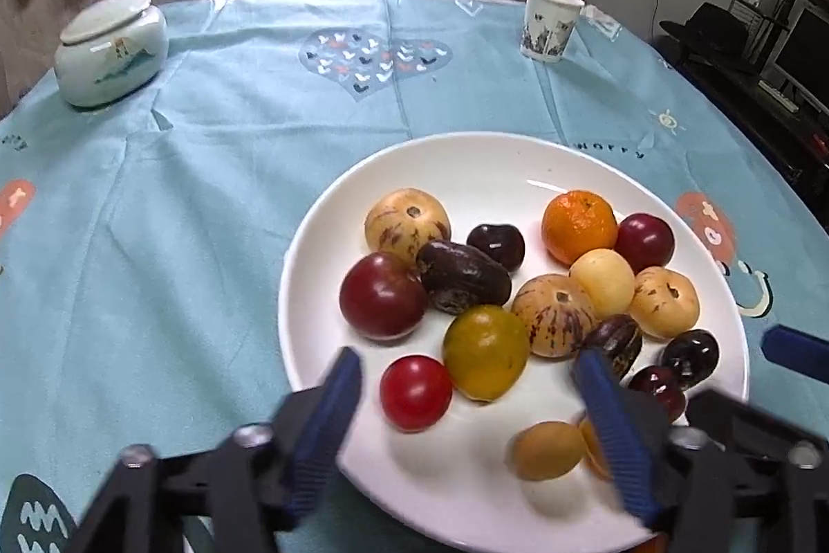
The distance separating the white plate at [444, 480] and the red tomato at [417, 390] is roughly 4.3 cm.
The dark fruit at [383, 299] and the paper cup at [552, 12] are 41.0 cm apart.
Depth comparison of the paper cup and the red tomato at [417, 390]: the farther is the paper cup.
